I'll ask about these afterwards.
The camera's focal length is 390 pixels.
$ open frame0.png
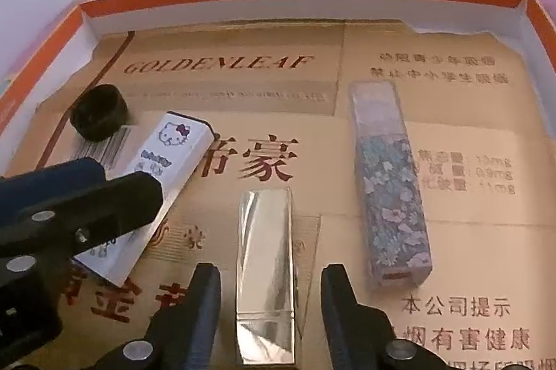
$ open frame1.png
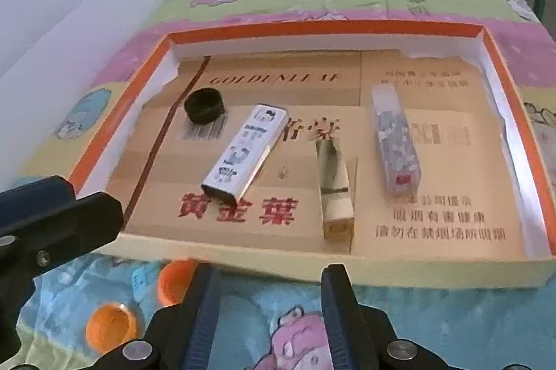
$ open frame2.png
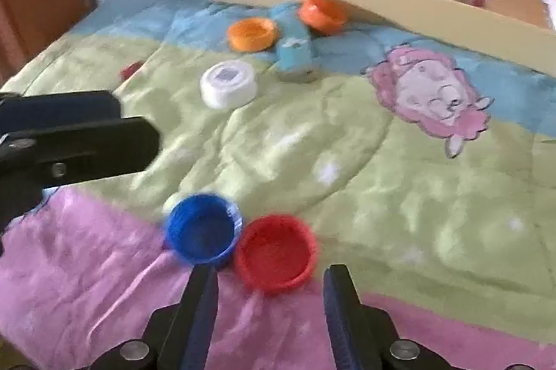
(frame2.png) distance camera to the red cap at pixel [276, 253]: 15.1 centimetres
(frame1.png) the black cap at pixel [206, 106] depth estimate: 29.5 centimetres
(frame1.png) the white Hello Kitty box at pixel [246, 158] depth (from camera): 25.2 centimetres
